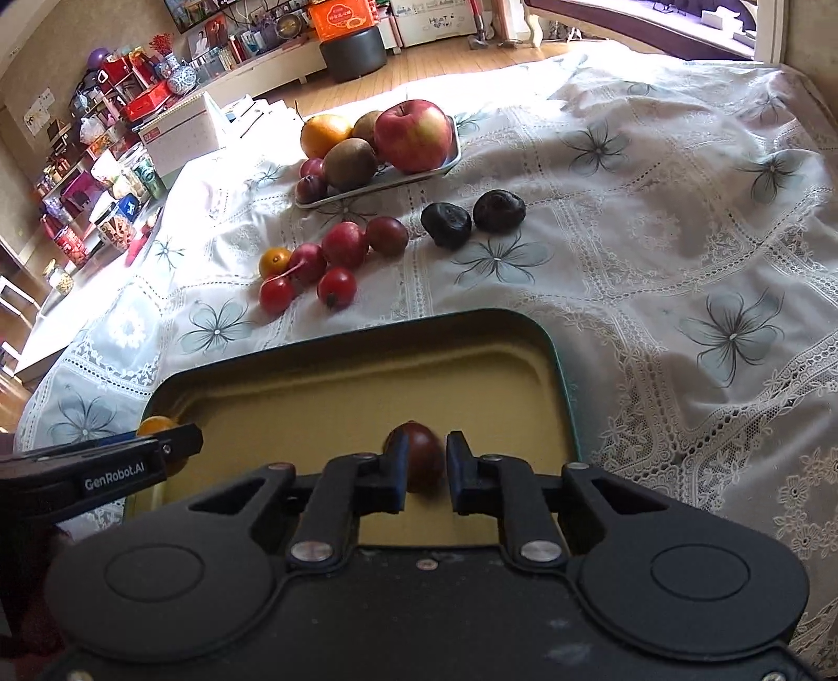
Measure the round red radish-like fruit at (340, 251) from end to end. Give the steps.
Real size ≈ 4.1 cm
Opposite edges: (329, 263), (362, 231)
Size in the image = sqrt((362 - 329)^2 + (263 - 231)^2) = 46 px
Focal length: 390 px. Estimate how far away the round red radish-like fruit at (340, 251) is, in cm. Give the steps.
Distance from the camera = focal length * real size / size in the image = 390 * 4.1 / 46 = 34.8 cm
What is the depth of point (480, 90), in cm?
50.3
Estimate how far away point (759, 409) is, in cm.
12.6
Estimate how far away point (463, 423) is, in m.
0.227
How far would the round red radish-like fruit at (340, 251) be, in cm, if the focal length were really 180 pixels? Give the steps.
Distance from the camera = focal length * real size / size in the image = 180 * 4.1 / 46 = 16.0 cm
